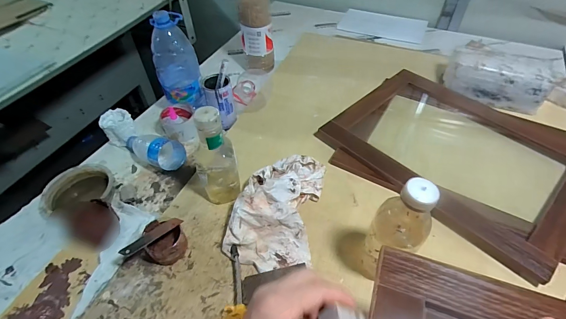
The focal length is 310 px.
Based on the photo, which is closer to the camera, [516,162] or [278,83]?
[516,162]

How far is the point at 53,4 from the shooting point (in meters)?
1.248

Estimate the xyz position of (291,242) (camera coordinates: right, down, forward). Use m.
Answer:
(0.015, 0.144, 0.543)

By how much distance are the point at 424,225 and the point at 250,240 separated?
274mm

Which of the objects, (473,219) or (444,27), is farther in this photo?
(444,27)

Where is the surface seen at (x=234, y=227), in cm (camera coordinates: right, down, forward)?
(-8.2, 11.6, 52.9)

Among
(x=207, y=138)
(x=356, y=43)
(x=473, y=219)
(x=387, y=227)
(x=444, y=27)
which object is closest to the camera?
(x=387, y=227)

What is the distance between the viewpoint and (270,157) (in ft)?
2.258

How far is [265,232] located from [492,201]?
0.447 meters

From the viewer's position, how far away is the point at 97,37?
1.054m

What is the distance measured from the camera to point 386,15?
3.798ft

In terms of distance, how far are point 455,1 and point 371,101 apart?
564 millimetres

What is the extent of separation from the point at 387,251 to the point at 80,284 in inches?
19.74

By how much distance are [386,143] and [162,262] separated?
1.675ft

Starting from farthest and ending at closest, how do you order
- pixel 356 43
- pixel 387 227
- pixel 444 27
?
pixel 444 27 → pixel 356 43 → pixel 387 227

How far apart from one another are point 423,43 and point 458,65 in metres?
0.314

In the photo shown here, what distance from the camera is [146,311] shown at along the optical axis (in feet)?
1.568

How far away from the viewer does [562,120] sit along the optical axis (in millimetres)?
748

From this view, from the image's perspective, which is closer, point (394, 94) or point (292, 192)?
point (292, 192)

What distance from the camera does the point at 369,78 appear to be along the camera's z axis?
887 millimetres

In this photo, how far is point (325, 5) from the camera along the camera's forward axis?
1.208m

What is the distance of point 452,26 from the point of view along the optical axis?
1.080 meters

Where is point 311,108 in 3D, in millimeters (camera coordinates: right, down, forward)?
(72, -131, 801)
